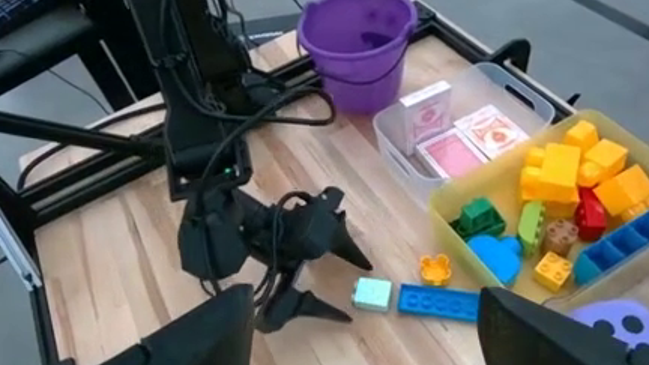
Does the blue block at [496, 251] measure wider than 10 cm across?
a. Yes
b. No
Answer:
b
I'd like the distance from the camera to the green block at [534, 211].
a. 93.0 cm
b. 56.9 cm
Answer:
b
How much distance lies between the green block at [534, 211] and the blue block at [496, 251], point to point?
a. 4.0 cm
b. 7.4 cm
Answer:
b
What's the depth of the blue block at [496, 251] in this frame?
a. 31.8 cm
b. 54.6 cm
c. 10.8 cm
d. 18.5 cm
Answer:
b
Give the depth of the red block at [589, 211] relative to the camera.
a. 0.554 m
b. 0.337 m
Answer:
a
